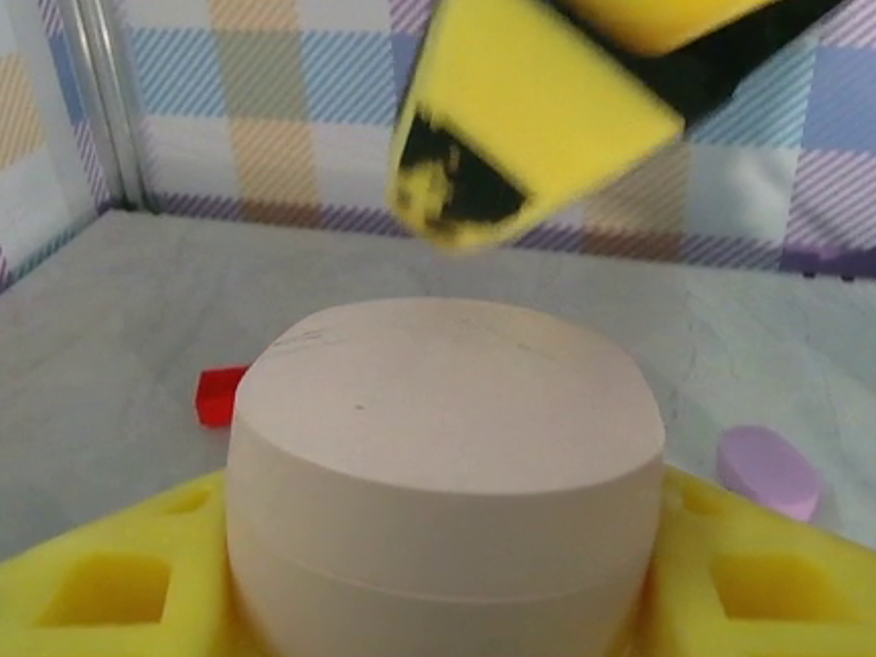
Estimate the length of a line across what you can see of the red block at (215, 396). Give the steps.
True size ≈ 3.7 cm
Edge pixels: (206, 426), (225, 368)
Size in the image = sqrt((225 - 206)^2 + (426 - 368)^2) = 61 px
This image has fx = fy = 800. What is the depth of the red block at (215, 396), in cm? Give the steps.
Distance from the camera = focal length * true size / size in the image = 800 * 3.7 / 61 = 48.5 cm
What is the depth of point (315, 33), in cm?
72.4
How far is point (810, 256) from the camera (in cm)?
70.1
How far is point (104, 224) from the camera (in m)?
0.76
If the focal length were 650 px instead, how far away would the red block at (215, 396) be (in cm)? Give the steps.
Distance from the camera = focal length * true size / size in the image = 650 * 3.7 / 61 = 39.4 cm
